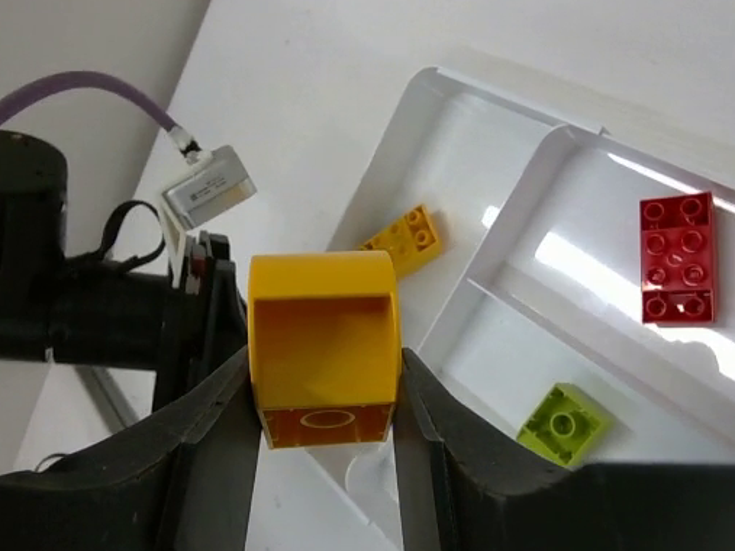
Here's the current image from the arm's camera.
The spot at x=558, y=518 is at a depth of 1.5 in.
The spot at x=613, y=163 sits 12.8 in from the camera.
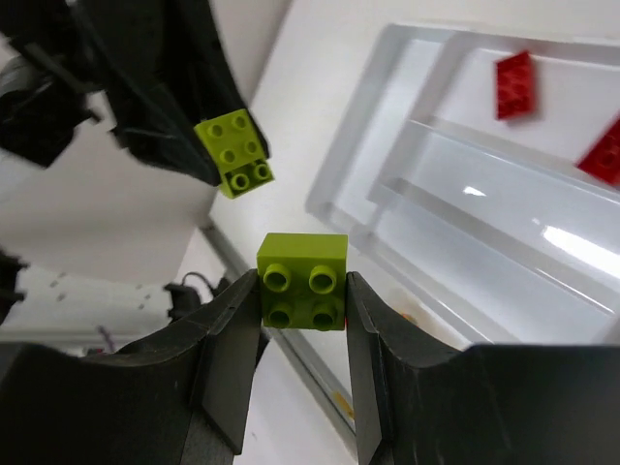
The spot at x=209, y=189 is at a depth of 33.8 in.
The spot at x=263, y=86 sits 30.6 in from the camera.
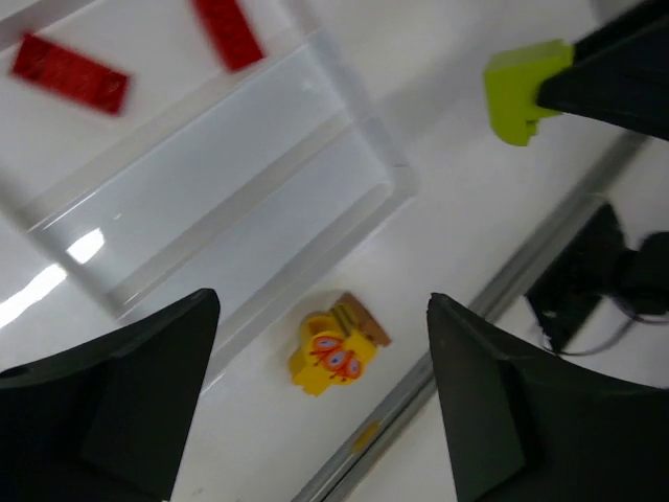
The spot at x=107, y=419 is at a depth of 3.2 in.
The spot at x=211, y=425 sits 14.1 in from the camera.
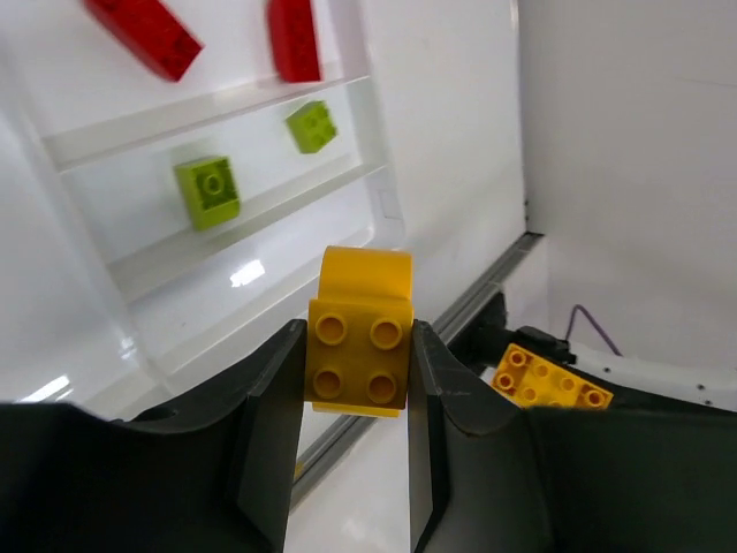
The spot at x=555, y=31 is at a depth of 26.4 in.
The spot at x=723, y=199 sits 25.4 in from the camera.
